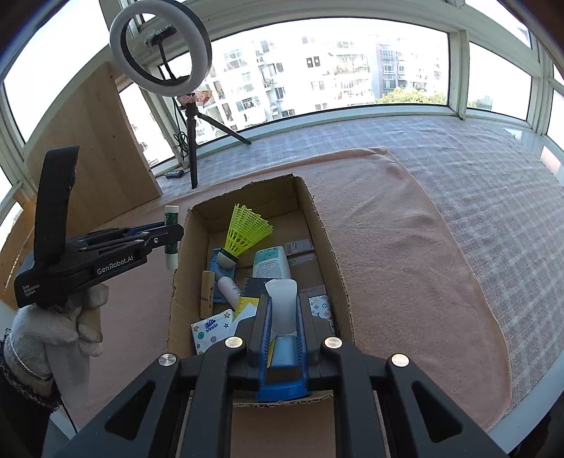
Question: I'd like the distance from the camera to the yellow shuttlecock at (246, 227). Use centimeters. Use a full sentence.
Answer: Relative to the camera, the yellow shuttlecock at (246, 227) sits at a depth of 26.0 cm.

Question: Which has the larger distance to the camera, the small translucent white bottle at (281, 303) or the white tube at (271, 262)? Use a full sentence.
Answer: Of the small translucent white bottle at (281, 303) and the white tube at (271, 262), the one farther from the camera is the white tube.

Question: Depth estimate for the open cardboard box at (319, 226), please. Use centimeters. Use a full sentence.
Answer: The z-distance from the camera to the open cardboard box at (319, 226) is 23.2 cm.

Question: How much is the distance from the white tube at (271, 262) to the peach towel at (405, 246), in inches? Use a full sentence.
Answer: Measured point to point, the white tube at (271, 262) and the peach towel at (405, 246) are 6.8 in apart.

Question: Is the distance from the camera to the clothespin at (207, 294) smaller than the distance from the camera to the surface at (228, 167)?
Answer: yes

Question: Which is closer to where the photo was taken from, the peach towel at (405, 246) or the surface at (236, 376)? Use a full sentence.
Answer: Between the peach towel at (405, 246) and the surface at (236, 376), the one that comes first in depth is the surface at (236, 376).

